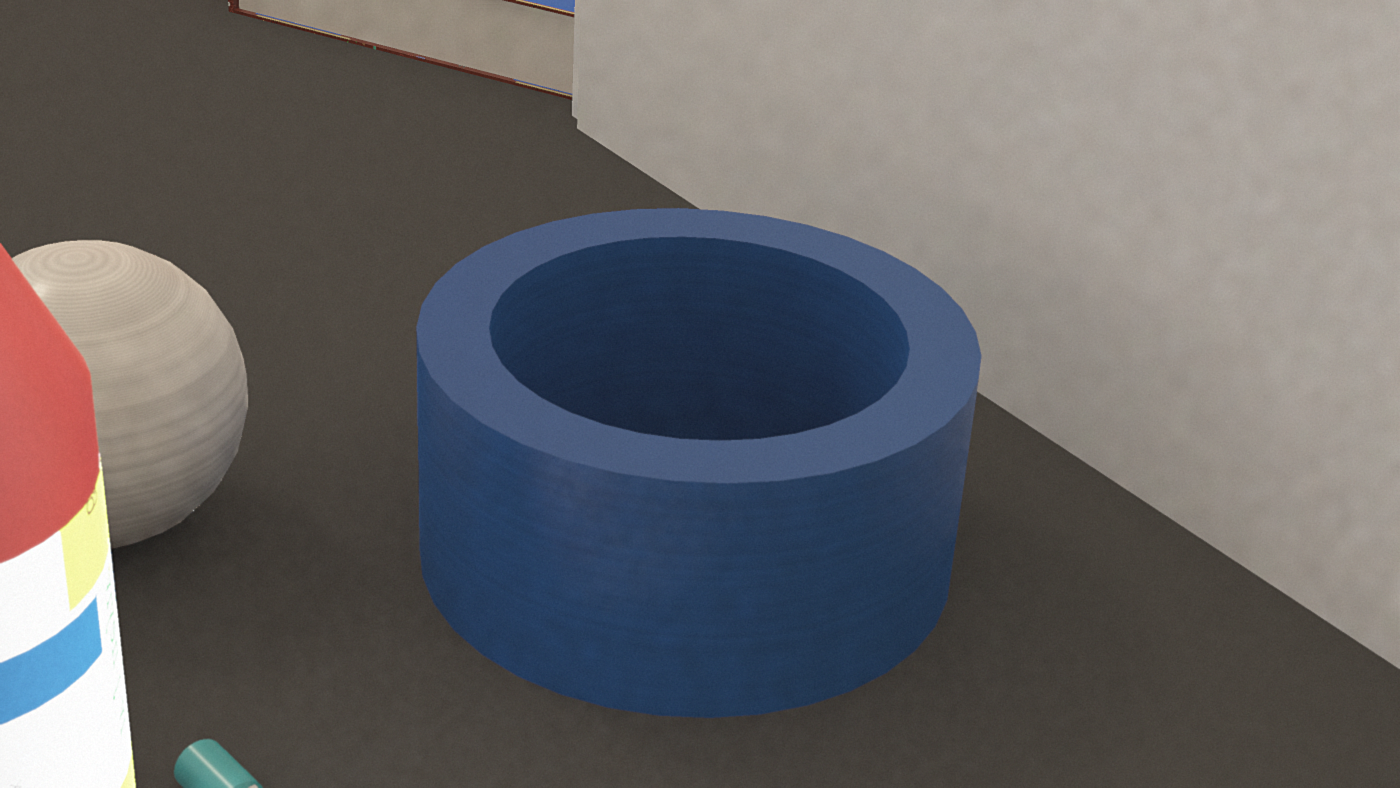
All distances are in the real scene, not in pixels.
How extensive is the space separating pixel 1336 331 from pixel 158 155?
310mm

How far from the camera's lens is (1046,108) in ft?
1.377

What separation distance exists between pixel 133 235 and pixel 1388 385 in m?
0.293

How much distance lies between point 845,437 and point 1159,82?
0.332 feet

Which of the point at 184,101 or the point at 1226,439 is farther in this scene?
the point at 184,101

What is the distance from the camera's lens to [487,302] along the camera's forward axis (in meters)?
0.382

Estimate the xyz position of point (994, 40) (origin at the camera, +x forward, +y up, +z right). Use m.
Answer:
(0.427, 0.072, 0.060)

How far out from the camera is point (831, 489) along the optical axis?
13.39 inches

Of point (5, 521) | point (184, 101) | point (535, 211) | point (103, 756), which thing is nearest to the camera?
point (5, 521)

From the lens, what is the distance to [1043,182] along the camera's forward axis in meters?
0.426

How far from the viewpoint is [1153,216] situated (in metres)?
0.403

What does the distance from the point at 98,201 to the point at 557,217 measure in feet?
0.373

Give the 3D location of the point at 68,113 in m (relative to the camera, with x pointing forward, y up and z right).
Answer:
(0.563, 0.076, -0.170)

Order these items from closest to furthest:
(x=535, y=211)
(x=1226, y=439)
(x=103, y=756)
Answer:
(x=103, y=756)
(x=1226, y=439)
(x=535, y=211)

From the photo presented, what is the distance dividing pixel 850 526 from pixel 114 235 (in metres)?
0.235

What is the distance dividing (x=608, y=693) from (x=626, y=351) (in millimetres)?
87

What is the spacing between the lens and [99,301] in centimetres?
36.2

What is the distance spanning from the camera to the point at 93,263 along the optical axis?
0.368 meters

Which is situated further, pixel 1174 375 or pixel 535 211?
pixel 535 211

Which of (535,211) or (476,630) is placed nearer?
(476,630)

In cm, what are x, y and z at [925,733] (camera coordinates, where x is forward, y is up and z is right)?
(35.8, -5.8, 3.9)

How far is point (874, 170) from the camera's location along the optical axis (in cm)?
47.1

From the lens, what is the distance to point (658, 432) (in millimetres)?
432
